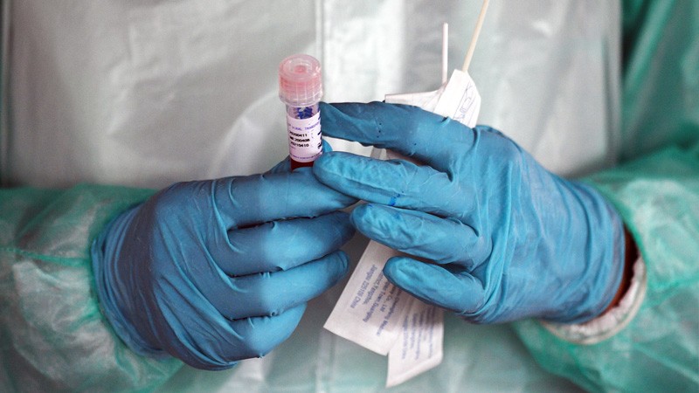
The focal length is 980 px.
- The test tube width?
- 14 mm
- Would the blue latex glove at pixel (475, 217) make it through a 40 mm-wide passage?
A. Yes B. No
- B
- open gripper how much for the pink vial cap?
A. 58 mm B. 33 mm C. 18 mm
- C
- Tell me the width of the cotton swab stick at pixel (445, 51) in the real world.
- 3 mm
